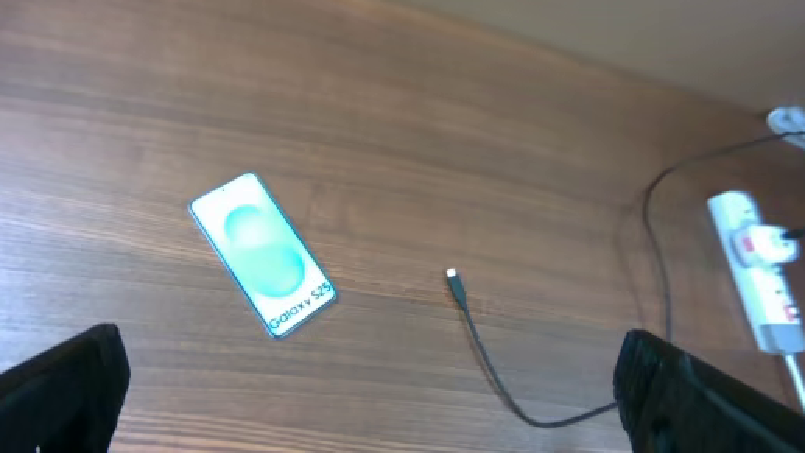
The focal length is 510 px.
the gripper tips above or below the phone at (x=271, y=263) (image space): below
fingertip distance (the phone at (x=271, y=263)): 37.6 centimeters
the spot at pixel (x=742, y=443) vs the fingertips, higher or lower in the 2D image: lower
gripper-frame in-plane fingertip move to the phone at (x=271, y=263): 9.8 centimeters to the left / 20.1 centimeters down
